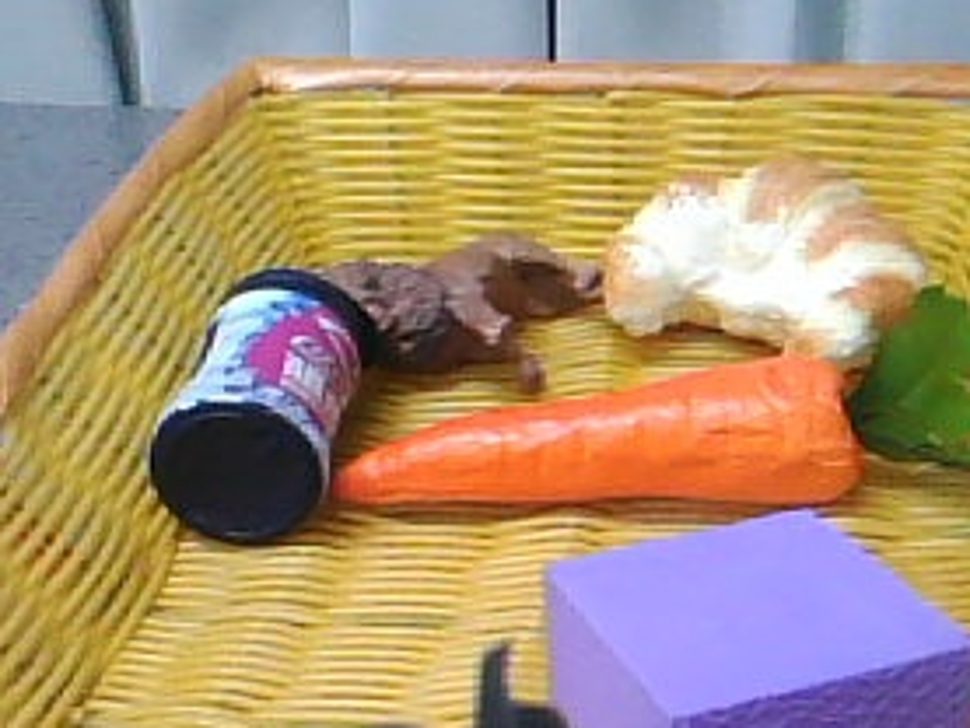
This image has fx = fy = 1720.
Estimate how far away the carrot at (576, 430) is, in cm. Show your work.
Actual span ≈ 11.6 cm
Edge pixels: (410, 432), (848, 428)
Span in the image = √((848 − 410)² + (432 − 428)²) = 438 px
Depth = focal length × actual span / span in the image = 1720 × 11.6 / 438 = 45.6 cm
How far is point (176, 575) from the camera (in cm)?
45.3
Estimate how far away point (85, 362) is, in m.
0.473
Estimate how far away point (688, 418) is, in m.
0.455
